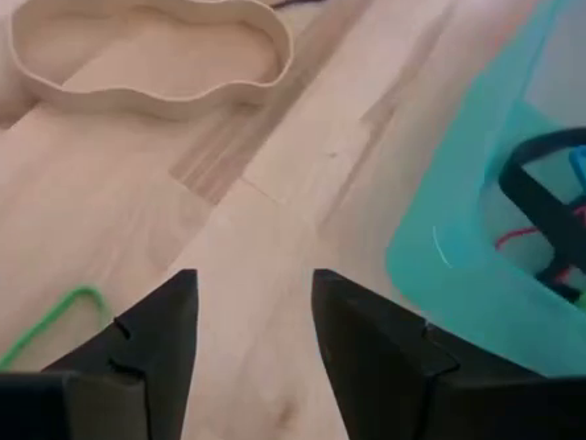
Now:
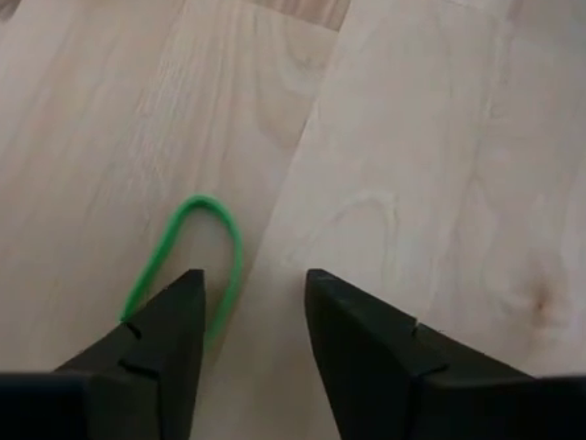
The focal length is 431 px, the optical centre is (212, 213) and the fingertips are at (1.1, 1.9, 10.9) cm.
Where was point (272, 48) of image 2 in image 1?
[170, 205]
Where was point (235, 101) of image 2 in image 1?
[135, 231]
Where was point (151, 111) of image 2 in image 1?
[78, 222]
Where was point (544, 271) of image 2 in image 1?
[295, 394]
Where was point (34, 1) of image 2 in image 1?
[26, 126]
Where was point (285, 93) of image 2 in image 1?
[169, 235]
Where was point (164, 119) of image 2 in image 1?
[85, 229]
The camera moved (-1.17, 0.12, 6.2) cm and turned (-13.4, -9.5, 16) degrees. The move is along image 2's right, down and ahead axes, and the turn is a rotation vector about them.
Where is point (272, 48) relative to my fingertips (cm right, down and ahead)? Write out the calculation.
In image 1: (170, 205)
Lens distortion: small
With the camera's turn undone = (170, 205) rotated by (13.4, 9.5, -16) degrees = (226, 105)
Parallax in y = 105 - 48 = 57 px
Pixels from centre = 105 - 213 = -108 px
Depth = (focal length * move down - pixels from centre * move ahead) / parallax = (431 * 0.12 - (-108) * 6.2) / 57 = (51.72 - (-669.6)) / 57 = 721.32 / 57 = 12.7 cm
Right of the camera = (x - centre x) * depth / focal length = (272 - 212) * 12.7 / 431 = 1.8 cm
Down from the camera = (y - centre y) * depth / focal length = (48 - 213) * 12.7 / 431 = -4.9 cm
From the fingertips = (right, down, depth) - fingertips = (1.8, -4.9, 12.7) - (1.1, 1.9, 10.9) = (0.7, -6.8, 1.8) cm
Between the fingers? no
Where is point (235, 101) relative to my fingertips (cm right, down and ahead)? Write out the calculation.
In image 1: (135, 231)
Lens distortion: small
With the camera's turn undone = (135, 231) rotated by (13.4, 9.5, -16) degrees = (200, 141)
Parallax in y = 141 - 101 = 40 px
Pixels from centre = 141 - 213 = -72 px
Depth = (focal length * move down - pixels from centre * move ahead) / parallax = (431 * 0.12 - (-72) * 6.2) / 40 = (51.72 - (-446.4)) / 40 = 498.12 / 40 = 12.5 cm
Right of the camera = (x - centre x) * depth / focal length = (235 - 212) * 12.5 / 431 = 0.7 cm
Down from the camera = (y - centre y) * depth / focal length = (101 - 213) * 12.5 / 431 = -3.2 cm
From the fingertips = (right, down, depth) - fingertips = (0.7, -3.2, 12.5) - (1.1, 1.9, 10.9) = (-0.4, -5.1, 1.6) cm
Between the fingers? no
